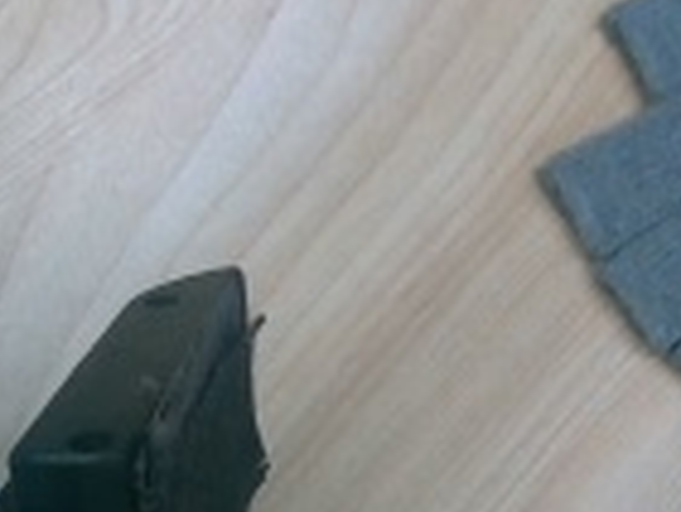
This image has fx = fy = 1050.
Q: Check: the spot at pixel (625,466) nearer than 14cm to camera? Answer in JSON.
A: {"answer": false}
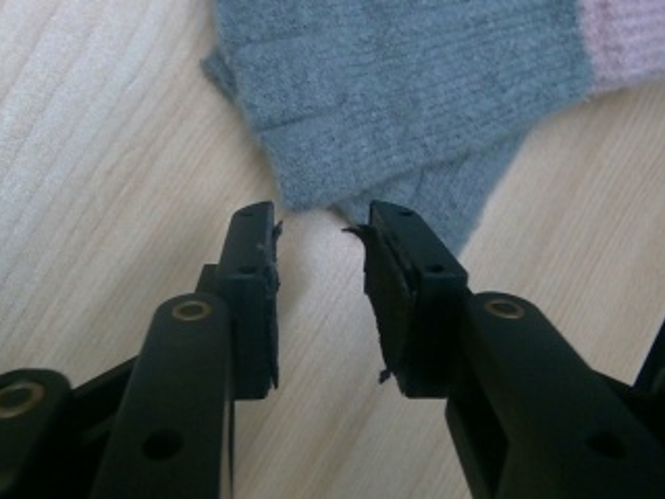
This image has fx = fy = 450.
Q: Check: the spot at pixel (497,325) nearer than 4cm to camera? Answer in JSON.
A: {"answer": false}
